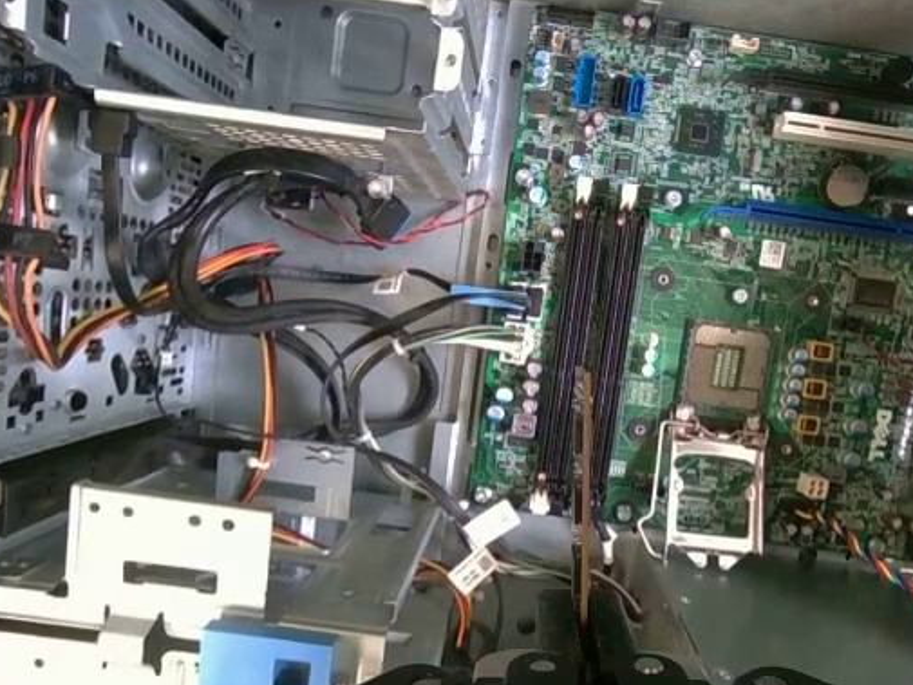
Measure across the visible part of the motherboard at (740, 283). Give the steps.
Physical size ≈ 24.6 cm
Edges: (693, 549), (784, 40)
Size in the image = √((784 − 693)² + (549 − 40)²) = 517 px
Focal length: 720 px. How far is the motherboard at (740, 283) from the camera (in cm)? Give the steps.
Distance from the camera = focal length × physical size / size in the image = 720 × 24.6 / 517 = 34.3 cm
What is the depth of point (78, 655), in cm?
21.6
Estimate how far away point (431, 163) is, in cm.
26.0
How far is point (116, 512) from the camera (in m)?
0.210
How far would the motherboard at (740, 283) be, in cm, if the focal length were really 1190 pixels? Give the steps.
Distance from the camera = focal length × physical size / size in the image = 1190 × 24.6 / 517 = 56.6 cm
